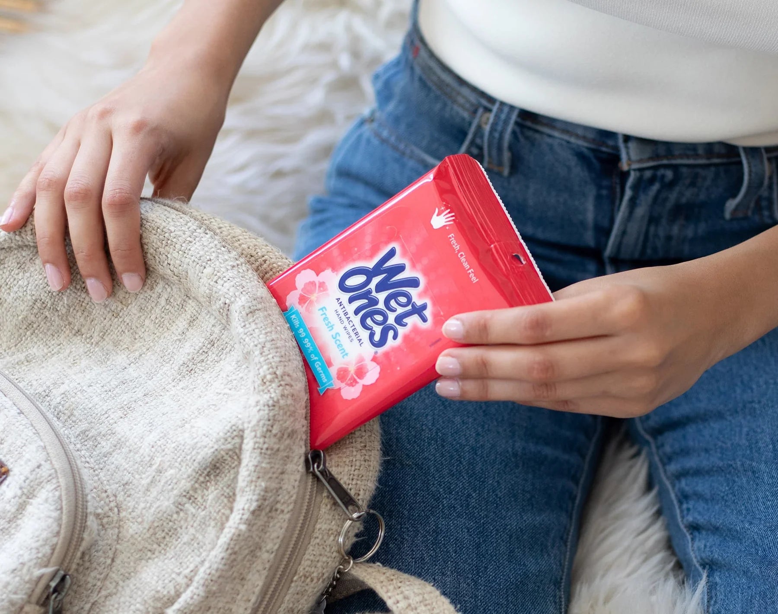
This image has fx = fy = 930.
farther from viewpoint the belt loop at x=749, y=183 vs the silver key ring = The belt loop.
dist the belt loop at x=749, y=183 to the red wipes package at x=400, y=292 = 10 inches.
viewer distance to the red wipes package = 18 inches.
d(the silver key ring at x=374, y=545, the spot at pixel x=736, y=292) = 9 inches.
